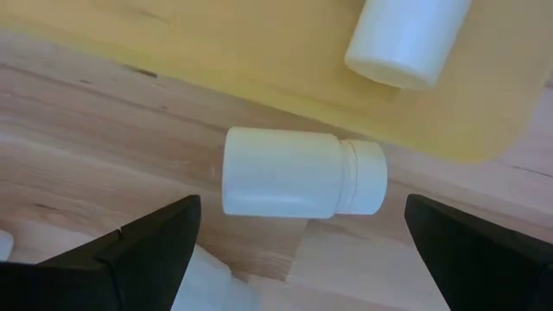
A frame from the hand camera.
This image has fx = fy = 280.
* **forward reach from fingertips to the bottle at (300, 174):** 1 cm
